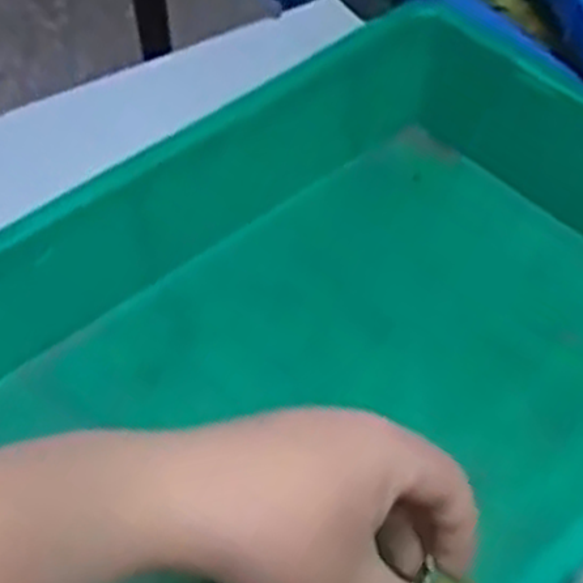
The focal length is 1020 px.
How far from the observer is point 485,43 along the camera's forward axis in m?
0.585

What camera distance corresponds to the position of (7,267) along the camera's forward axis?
1.555 ft

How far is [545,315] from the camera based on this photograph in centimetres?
51.3

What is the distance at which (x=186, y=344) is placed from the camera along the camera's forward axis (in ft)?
1.710

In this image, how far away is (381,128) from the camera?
592mm

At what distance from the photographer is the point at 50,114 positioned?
25.76 inches

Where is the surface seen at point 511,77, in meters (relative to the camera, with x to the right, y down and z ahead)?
(0.120, -0.114, 0.572)

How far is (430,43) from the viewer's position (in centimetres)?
58.8

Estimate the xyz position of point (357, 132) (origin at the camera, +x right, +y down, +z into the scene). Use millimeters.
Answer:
(36, -86, 577)

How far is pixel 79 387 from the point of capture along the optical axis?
0.508 metres

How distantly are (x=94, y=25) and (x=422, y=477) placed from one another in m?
1.718

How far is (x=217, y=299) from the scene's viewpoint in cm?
53.0

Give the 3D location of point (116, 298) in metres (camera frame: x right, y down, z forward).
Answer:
(-0.090, 0.005, 0.530)
